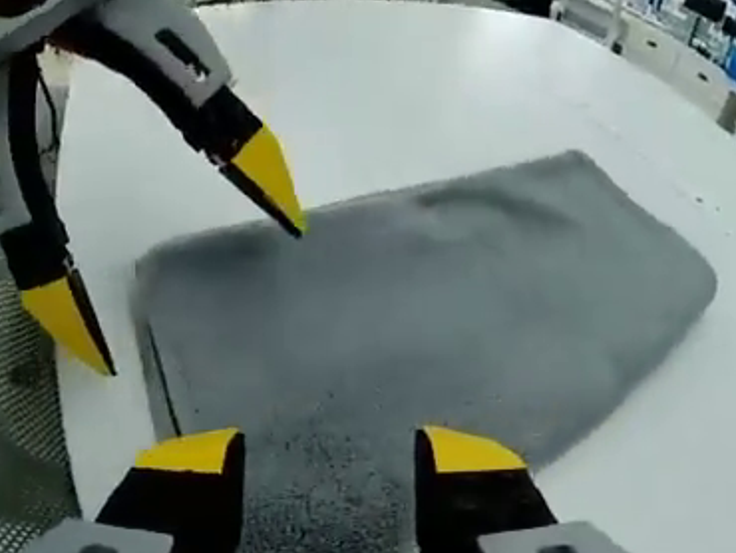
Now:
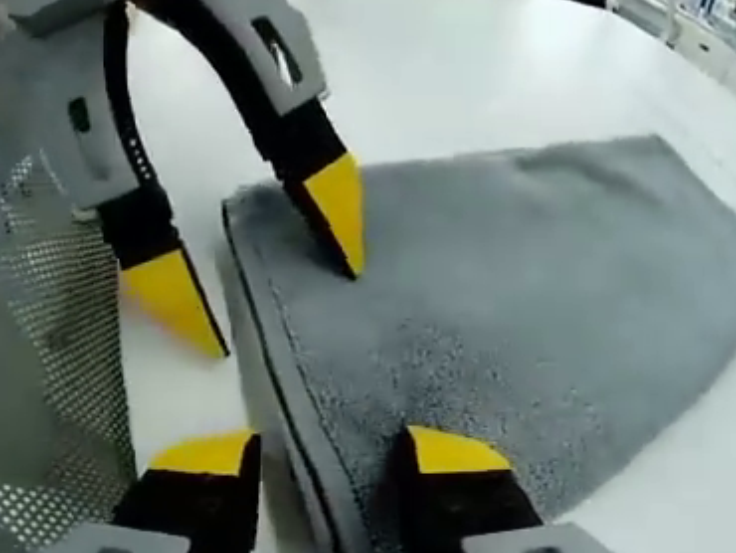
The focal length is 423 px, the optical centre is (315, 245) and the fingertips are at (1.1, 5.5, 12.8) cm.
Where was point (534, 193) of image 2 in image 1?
[437, 229]
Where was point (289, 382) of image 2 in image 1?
[185, 419]
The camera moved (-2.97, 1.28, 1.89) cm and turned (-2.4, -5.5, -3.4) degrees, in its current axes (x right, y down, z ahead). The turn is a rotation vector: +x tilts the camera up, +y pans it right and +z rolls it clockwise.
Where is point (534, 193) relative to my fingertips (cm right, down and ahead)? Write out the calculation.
In image 1: (437, 229)
Lens distortion: too large to triangulate
Depth by eye ~ 20.9 cm
Right of the camera ~ 12.0 cm
Down from the camera ~ -2.8 cm
From the fingertips = (right, down, depth) - fingertips = (12.0, -2.8, 20.9) - (1.1, 5.5, 12.8) = (10.9, -8.3, 8.1) cm
If I closed now, would that point be between the fingertips? no
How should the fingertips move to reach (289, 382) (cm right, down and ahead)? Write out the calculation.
In image 1: (185, 419)
Lens distortion: too large to triangulate
Depth by eye ~ 13.3 cm
Right of the camera ~ -0.9 cm
Down from the camera ~ 4.5 cm
From the fingertips = (right, down, depth) - fingertips = (-0.9, 4.5, 13.3) - (1.1, 5.5, 12.8) = (-2.0, -1.0, 0.5) cm
If I closed now, would that point be between the fingertips? maybe
